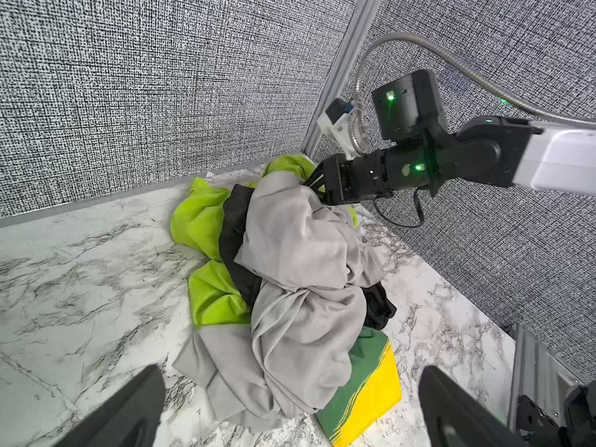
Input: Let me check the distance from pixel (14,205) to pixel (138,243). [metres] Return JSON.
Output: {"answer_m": 0.18}
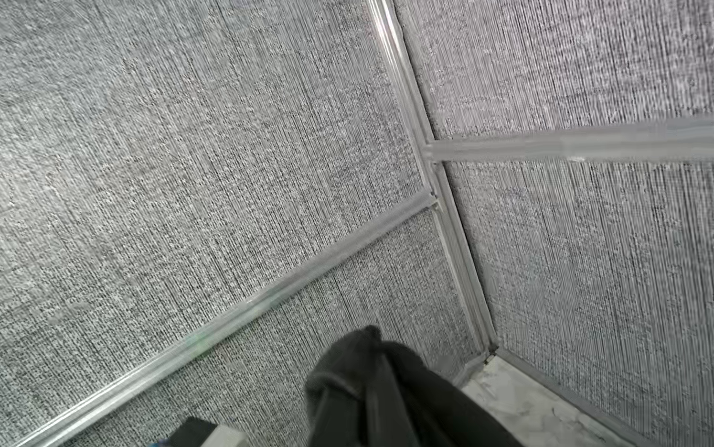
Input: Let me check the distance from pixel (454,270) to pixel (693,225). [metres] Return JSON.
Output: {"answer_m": 0.44}
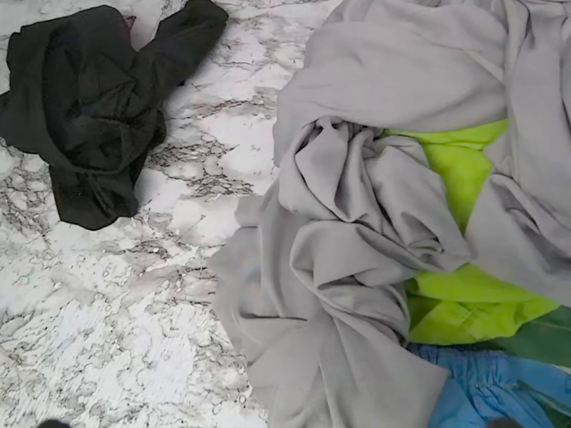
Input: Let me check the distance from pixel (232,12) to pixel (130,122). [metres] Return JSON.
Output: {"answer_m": 0.20}
